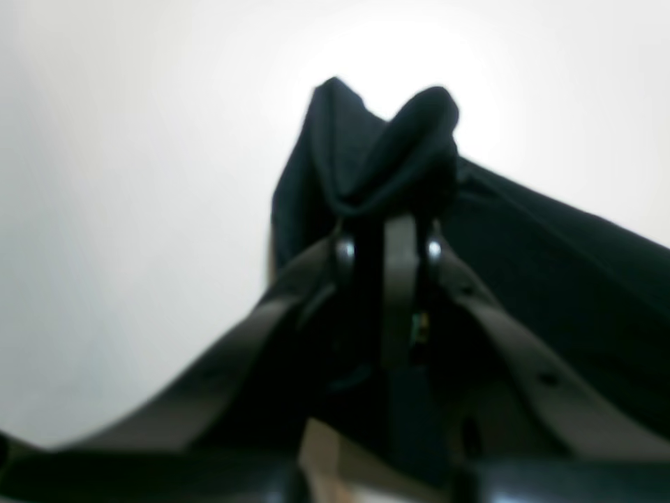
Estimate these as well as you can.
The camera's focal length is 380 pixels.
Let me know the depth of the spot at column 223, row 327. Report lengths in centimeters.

19.6 centimeters.

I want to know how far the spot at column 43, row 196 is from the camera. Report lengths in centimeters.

21.2 centimeters.

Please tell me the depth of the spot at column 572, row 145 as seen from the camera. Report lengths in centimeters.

20.6 centimeters.

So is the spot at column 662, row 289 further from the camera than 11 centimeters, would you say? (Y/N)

Y.

